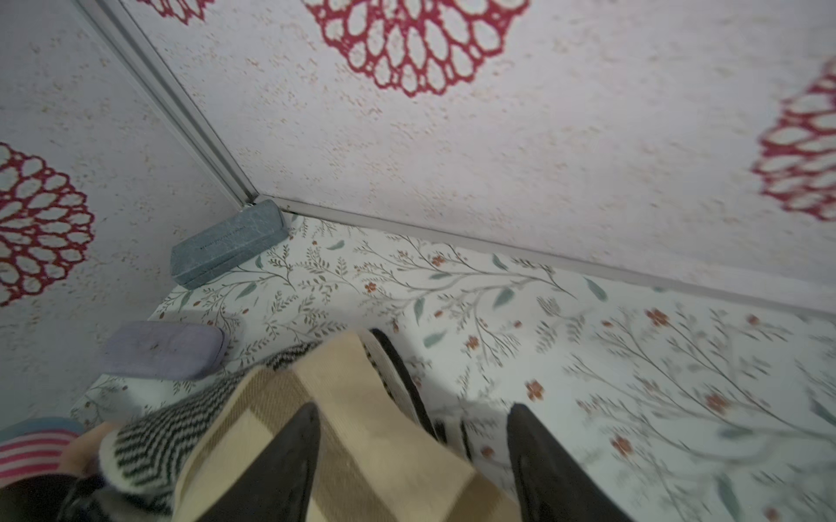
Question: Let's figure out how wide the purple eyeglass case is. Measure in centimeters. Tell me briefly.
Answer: For the purple eyeglass case, the width is 6.3 cm.

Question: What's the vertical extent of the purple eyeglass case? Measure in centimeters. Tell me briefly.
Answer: The purple eyeglass case stands 3.9 cm high.

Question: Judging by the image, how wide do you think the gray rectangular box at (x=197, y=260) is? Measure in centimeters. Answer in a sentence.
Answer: The breadth of the gray rectangular box at (x=197, y=260) is about 6.8 cm.

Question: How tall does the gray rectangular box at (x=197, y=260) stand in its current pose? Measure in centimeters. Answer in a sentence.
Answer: As it sits, the gray rectangular box at (x=197, y=260) is 3.6 cm tall.

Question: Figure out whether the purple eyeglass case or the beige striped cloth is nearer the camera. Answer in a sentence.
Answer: Weighing the beige striped cloth against the purple eyeglass case for camera distance, the nearer is the beige striped cloth.

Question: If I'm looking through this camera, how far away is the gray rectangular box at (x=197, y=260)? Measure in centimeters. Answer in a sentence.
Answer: The estimated depth of the gray rectangular box at (x=197, y=260) from the camera is 42.2 cm.

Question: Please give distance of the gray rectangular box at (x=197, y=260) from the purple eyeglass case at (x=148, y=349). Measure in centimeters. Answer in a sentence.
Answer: A straight line from the gray rectangular box at (x=197, y=260) to the purple eyeglass case at (x=148, y=349) would be 12.7 cm long.

